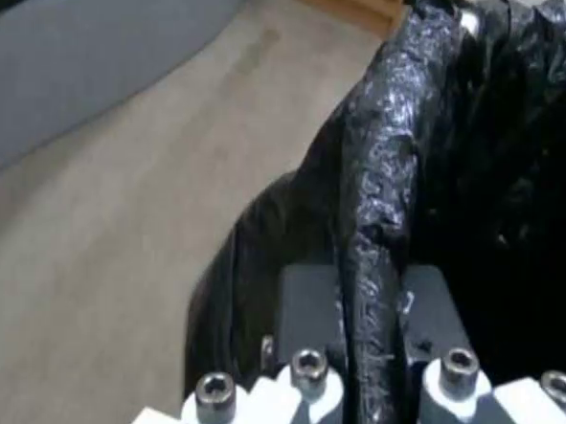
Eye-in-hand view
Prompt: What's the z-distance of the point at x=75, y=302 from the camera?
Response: 60.2 cm

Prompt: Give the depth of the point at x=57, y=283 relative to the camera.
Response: 61.6 cm

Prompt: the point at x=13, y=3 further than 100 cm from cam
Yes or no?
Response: no

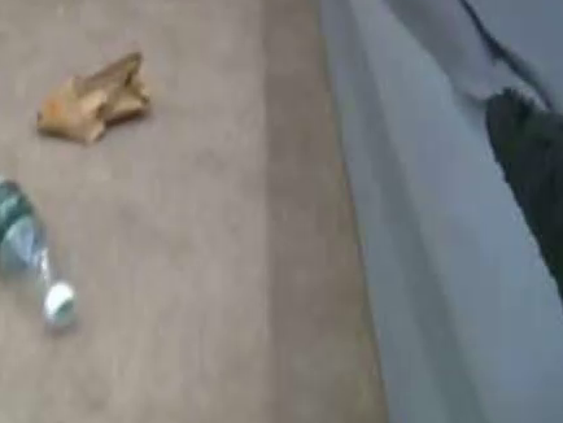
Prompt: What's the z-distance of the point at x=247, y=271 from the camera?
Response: 77.5 cm

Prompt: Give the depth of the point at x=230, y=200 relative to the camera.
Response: 87.3 cm

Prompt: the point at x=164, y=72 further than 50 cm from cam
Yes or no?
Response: yes

